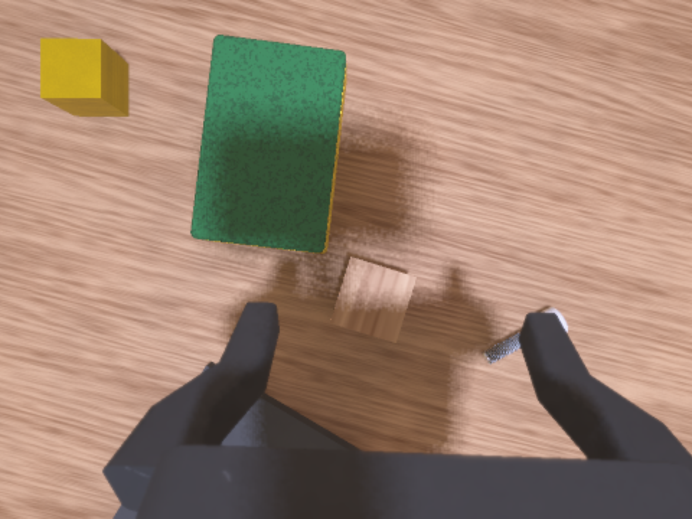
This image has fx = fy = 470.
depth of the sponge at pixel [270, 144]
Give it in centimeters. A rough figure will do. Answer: Around 21 cm
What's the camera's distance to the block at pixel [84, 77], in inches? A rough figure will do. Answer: Around 9 in
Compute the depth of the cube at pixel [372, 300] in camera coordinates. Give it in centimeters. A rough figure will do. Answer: Around 22 cm
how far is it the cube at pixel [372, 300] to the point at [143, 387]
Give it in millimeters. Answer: Around 131 mm
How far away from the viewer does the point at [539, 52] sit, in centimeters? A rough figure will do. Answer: Around 25 cm
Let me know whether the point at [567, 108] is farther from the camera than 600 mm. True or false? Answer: False
